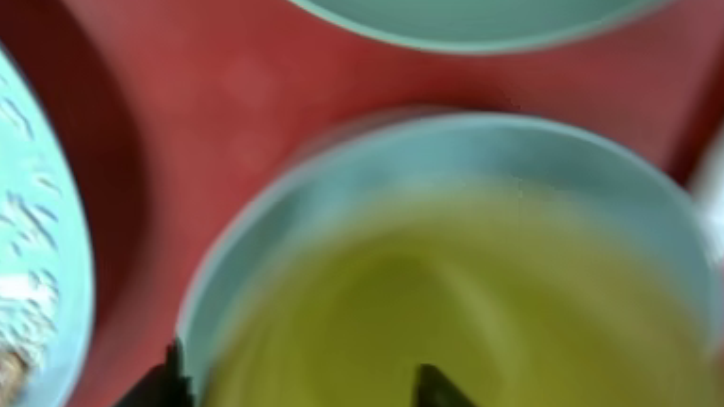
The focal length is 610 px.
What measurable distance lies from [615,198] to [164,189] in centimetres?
10.7

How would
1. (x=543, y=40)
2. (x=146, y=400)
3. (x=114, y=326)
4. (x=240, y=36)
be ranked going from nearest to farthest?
(x=146, y=400) → (x=543, y=40) → (x=240, y=36) → (x=114, y=326)

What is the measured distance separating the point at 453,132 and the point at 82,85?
9.1cm

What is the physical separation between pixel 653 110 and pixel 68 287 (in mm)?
161

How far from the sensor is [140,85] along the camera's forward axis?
0.146 m

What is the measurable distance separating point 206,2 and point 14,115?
0.051 meters

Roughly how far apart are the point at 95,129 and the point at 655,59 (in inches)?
5.65

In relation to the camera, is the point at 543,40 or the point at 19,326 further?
the point at 19,326

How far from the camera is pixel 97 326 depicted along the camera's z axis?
0.568 feet

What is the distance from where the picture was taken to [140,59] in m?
0.144

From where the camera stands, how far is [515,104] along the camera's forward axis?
0.531 feet

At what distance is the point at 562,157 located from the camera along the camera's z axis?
123mm

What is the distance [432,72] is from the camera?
0.508ft

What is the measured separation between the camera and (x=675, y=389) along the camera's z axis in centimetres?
11.6

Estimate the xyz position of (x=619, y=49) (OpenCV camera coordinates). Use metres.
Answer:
(0.064, -0.039, 0.159)

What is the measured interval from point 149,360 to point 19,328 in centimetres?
3.8

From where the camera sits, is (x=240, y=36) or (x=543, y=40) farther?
(x=240, y=36)

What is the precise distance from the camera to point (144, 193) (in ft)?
0.519

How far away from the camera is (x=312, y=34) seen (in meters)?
0.147

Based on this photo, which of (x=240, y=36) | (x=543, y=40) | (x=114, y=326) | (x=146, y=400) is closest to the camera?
(x=146, y=400)

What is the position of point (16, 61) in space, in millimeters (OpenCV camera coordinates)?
(-84, -35, 139)

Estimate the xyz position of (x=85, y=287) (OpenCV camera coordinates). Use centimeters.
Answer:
(-7.1, 2.2, 15.2)

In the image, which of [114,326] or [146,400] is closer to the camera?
[146,400]
